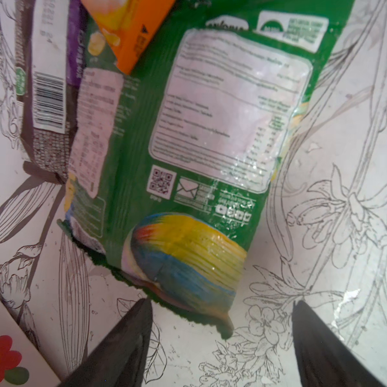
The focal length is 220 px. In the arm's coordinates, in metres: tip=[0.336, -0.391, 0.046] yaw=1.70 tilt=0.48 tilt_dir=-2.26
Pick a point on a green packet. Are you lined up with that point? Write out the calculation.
Green packet: pixel (207, 134)
Spot straight below the gripper: (226, 298)
Error right in the image ≈ -0.008 m
Error up in the image ≈ 0.073 m
Image right, in the arm's axes = (cos(yaw), sin(yaw)) = (cos(1.70), sin(1.70)) = (-0.129, 0.992)
Image up, in the arm's axes = (-sin(yaw), cos(yaw)) = (-0.992, -0.129)
Move = error right * image right + error up * image up = -0.008 * (-0.129, 0.992) + 0.073 * (-0.992, -0.129) = (-0.071, -0.017) m
New position = tip + move = (0.336, -0.391) + (-0.071, -0.017) = (0.265, -0.408) m
Length of the move = sqrt((-0.071)^2 + (-0.017)^2) = 0.073 m
Lined up (within 0.02 m)? 0.073 >= 0.02, so no
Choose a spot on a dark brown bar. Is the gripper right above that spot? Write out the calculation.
Dark brown bar: pixel (40, 100)
Spot straight below the gripper: (226, 298)
Error right in the image ≈ -0.121 m
Error up in the image ≈ 0.096 m
Image right, in the arm's axes = (cos(yaw), sin(yaw)) = (cos(1.70), sin(1.70)) = (-0.129, 0.992)
Image up, in the arm's axes = (-sin(yaw), cos(yaw)) = (-0.992, -0.129)
Move = error right * image right + error up * image up = -0.121 * (-0.129, 0.992) + 0.096 * (-0.992, -0.129) = (-0.080, -0.132) m
New position = tip + move = (0.336, -0.391) + (-0.080, -0.132) = (0.256, -0.523) m
Length of the move = sqrt((-0.080)^2 + (-0.132)^2) = 0.154 m
Lined up (within 0.02 m)? 0.154 >= 0.02, so no
